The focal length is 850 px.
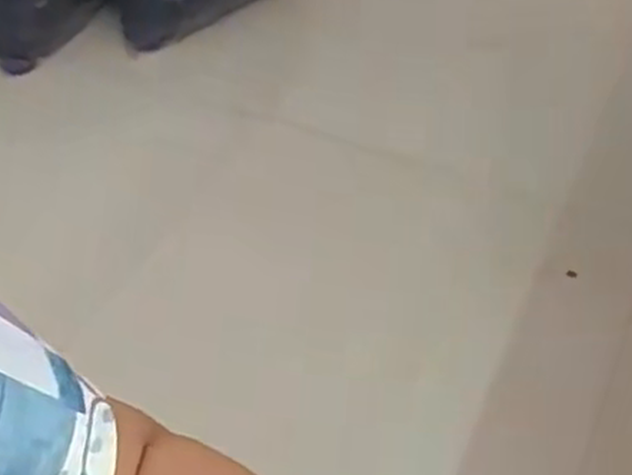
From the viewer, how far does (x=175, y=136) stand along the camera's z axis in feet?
6.173

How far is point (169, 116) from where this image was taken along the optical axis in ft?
6.094

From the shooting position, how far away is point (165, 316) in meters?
2.009

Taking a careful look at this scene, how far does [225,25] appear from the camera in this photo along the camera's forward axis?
174.3 cm

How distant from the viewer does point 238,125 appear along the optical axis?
179.4cm

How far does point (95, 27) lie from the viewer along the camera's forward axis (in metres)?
1.783

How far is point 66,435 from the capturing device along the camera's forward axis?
0.306 metres
